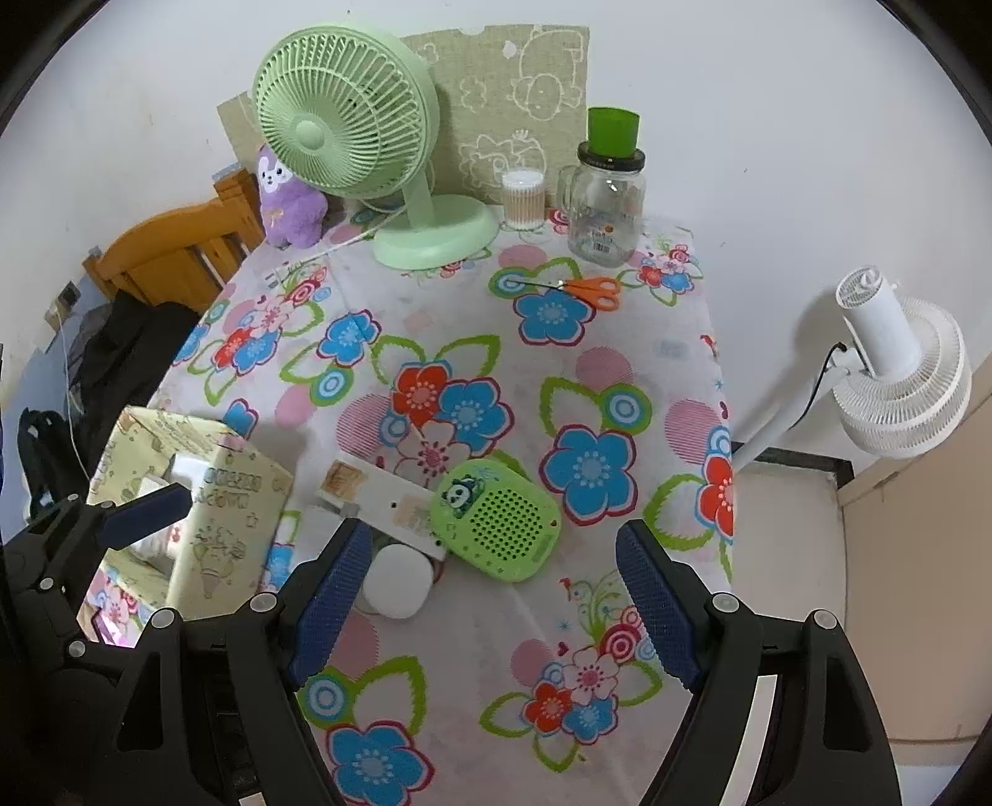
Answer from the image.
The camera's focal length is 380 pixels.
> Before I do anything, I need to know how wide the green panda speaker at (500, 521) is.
93 mm
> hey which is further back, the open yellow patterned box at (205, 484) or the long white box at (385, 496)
the long white box
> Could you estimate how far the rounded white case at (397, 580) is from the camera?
250 mm
